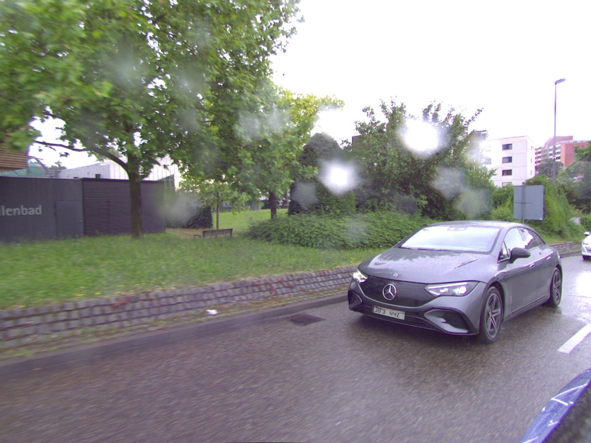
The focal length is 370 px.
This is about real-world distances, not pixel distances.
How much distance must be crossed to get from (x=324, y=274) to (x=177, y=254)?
9.89ft

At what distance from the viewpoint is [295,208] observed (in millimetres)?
11752

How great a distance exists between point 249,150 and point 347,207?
380cm

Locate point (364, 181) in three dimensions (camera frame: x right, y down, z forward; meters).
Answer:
(2.56, -1.46, 13.92)

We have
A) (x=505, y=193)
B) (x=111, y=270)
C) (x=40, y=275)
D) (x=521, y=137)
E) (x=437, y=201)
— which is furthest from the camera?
(x=521, y=137)

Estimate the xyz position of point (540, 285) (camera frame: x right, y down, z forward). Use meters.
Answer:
(3.81, 0.96, 6.02)

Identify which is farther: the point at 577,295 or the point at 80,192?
the point at 80,192

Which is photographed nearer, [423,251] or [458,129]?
[423,251]

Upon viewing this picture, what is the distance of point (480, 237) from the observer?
768 cm

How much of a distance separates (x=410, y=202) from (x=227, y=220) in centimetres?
3180

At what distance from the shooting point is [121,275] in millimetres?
5390

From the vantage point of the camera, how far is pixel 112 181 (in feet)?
68.5

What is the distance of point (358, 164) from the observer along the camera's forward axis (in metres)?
15.1

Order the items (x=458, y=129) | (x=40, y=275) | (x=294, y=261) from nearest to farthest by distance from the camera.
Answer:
(x=40, y=275)
(x=294, y=261)
(x=458, y=129)

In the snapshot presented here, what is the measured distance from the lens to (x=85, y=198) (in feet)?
64.4

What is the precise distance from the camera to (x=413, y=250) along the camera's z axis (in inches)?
223

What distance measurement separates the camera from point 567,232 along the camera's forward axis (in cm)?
2326

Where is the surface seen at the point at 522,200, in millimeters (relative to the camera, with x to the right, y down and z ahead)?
(10990, -1007, 18708)

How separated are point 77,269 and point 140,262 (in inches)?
43.0

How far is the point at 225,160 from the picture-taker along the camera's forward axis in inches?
529

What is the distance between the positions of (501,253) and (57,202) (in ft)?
66.3

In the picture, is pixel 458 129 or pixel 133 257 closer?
pixel 133 257

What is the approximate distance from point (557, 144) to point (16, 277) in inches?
1158
